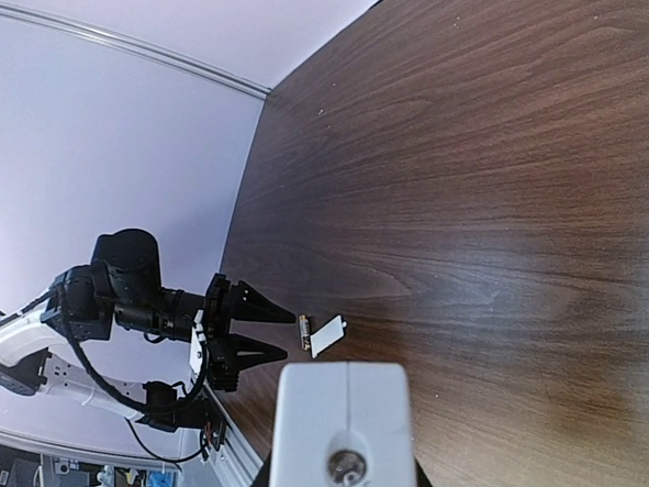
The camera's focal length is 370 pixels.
In this picture, how far from the camera is the surface at (355, 400)?
Options: 4.8 cm | 10.3 cm | 7.1 cm
-> 7.1 cm
What's the camera depth reading for the surface at (506, 402)?
Options: 42.6 cm | 20.4 cm | 89.0 cm
-> 20.4 cm
For the log: distance between the surface at (355, 400) and the surface at (298, 231)?
Options: 81.9 cm | 45.6 cm
-> 45.6 cm
I want to know how far the surface at (130, 184) is from the camera.
Options: 41.5 cm | 149.3 cm | 78.7 cm
-> 78.7 cm
Which is the more faraway one, the surface at (298, 231) or the surface at (457, 319)?
Options: the surface at (457, 319) | the surface at (298, 231)
-> the surface at (298, 231)
how far between the surface at (130, 184) and the surface at (457, 319)
Options: 42.5 cm | 79.0 cm | 12.3 cm | 22.9 cm
-> 79.0 cm
I want the one farther from the camera, the surface at (648, 232) or the surface at (567, 258).
Options: the surface at (567, 258) | the surface at (648, 232)
-> the surface at (567, 258)
